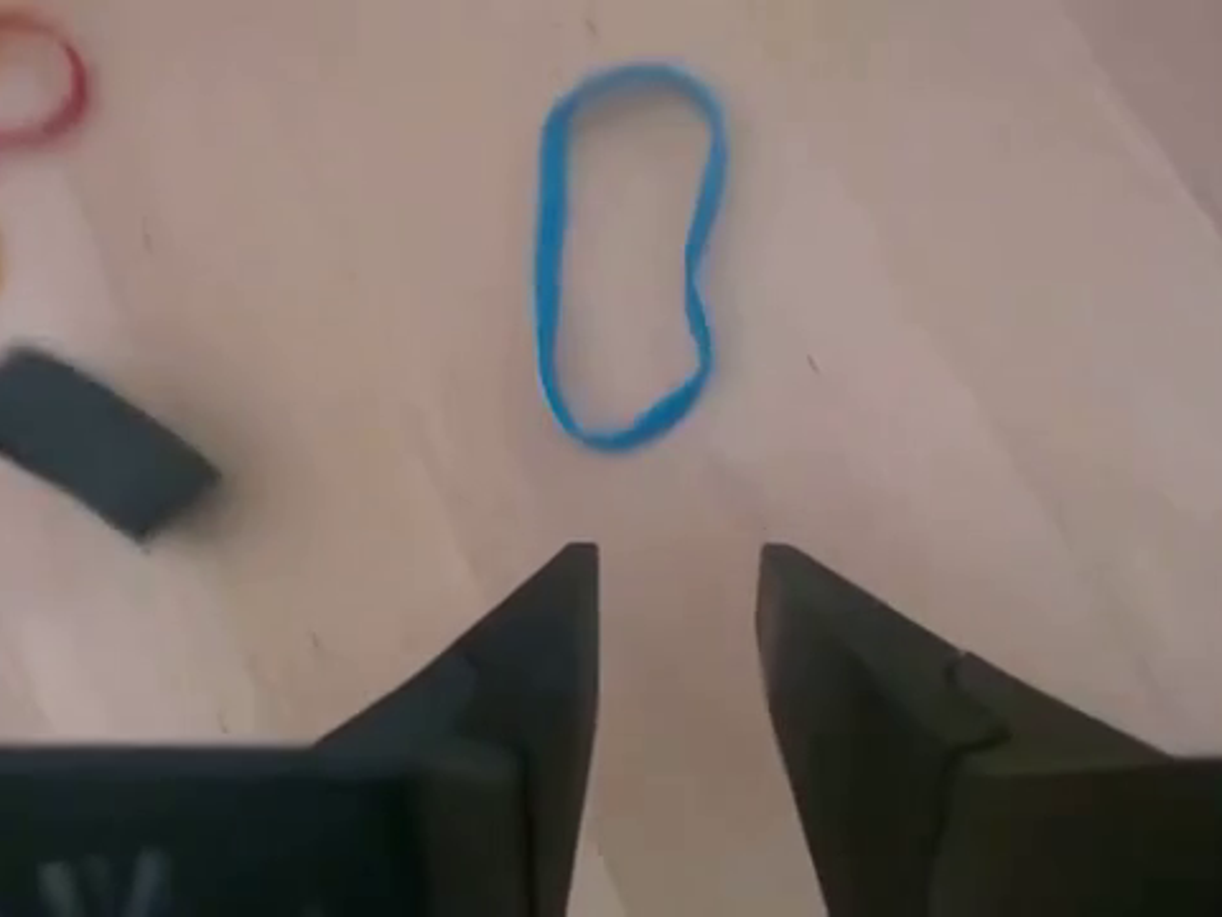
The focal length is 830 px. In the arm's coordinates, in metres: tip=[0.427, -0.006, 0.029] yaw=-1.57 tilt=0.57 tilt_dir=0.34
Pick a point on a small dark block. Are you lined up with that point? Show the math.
Small dark block: pixel (34, 408)
Spot straight below the gripper: (702, 598)
Offset right in the image ≈ -0.121 m
Offset up in the image ≈ 0.034 m
Image right, in the arm's axes = (cos(yaw), sin(yaw)) = (cos(-1.57), sin(-1.57)) = (0.001, -1.000)
Image up, in the arm's axes = (-sin(yaw), cos(yaw)) = (1.000, 0.001)
Move = offset right × image right + offset up × image up = -0.121 × (0.001, -1.000) + 0.034 × (1.000, 0.001) = (0.034, 0.121) m
Goal = tip + move = (0.427, -0.006) + (0.034, 0.121) = (0.461, 0.115) m
Length of the move = √(0.034² + 0.121²) = 0.126 m
Lined up (within 0.02 m)? 0.126 ≥ 0.02, so no
